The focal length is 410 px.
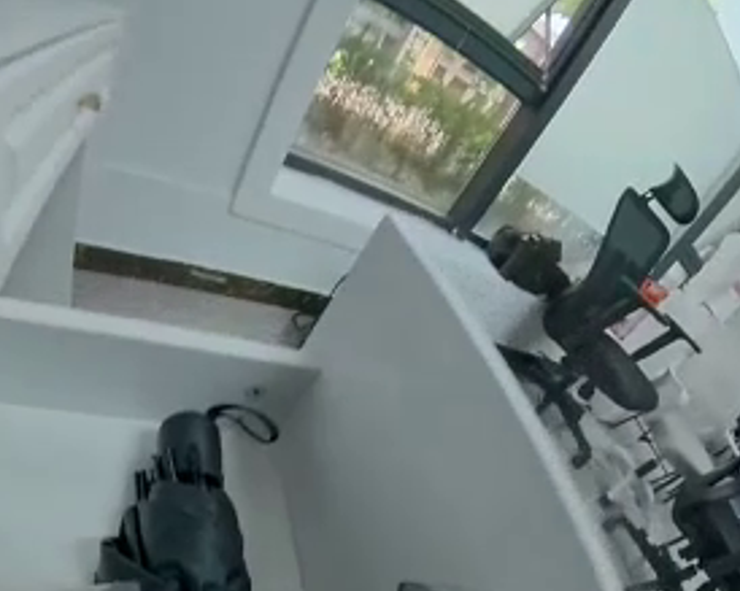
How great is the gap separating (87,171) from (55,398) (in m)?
0.935

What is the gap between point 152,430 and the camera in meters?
0.239

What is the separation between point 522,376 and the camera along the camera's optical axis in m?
2.011

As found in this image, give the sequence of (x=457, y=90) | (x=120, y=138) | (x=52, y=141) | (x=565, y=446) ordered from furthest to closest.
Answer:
(x=565, y=446) → (x=457, y=90) → (x=120, y=138) → (x=52, y=141)

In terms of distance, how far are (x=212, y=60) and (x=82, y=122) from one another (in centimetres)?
59.8

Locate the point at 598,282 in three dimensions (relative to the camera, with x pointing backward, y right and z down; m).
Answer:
(-1.756, 0.983, -0.089)

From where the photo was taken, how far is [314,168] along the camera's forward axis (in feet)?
4.782

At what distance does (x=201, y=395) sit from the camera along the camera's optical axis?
0.252 m

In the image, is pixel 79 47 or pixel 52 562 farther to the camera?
pixel 79 47

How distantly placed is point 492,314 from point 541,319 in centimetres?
33.6

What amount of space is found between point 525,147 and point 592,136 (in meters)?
0.406

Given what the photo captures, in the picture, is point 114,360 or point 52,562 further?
point 114,360

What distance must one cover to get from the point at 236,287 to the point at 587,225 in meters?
1.854

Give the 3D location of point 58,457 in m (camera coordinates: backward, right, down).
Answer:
(-0.182, -0.184, 0.090)

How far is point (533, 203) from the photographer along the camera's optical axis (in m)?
1.954

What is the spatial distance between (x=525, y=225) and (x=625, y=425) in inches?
56.02

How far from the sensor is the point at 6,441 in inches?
6.58

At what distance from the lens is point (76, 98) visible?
361 millimetres

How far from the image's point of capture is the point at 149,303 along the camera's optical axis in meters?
1.085

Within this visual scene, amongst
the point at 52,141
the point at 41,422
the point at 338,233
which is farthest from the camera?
the point at 338,233

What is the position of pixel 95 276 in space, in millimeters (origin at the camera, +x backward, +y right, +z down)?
(-1027, -781, -91)

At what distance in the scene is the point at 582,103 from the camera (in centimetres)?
168.7
